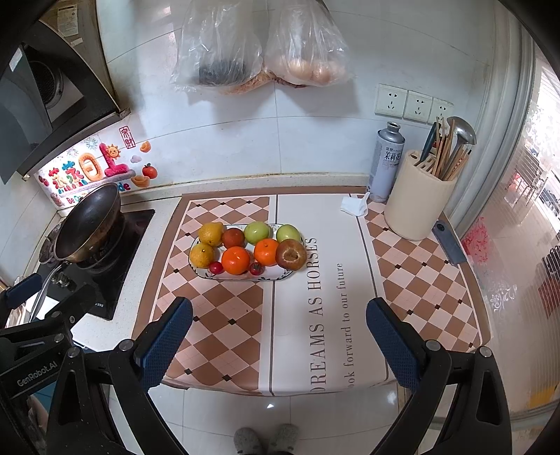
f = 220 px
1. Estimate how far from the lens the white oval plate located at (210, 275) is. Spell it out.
Four hundred eighty-two millimetres.
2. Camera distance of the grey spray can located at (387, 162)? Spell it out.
Five hundred thirteen millimetres.
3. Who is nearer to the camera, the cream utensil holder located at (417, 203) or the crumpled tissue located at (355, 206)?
The cream utensil holder.
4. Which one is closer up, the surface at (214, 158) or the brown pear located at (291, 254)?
The brown pear located at (291, 254).
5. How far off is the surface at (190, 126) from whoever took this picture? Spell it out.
Five hundred twenty millimetres.
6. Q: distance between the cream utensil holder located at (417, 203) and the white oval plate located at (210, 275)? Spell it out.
Five hundred twenty-one millimetres.
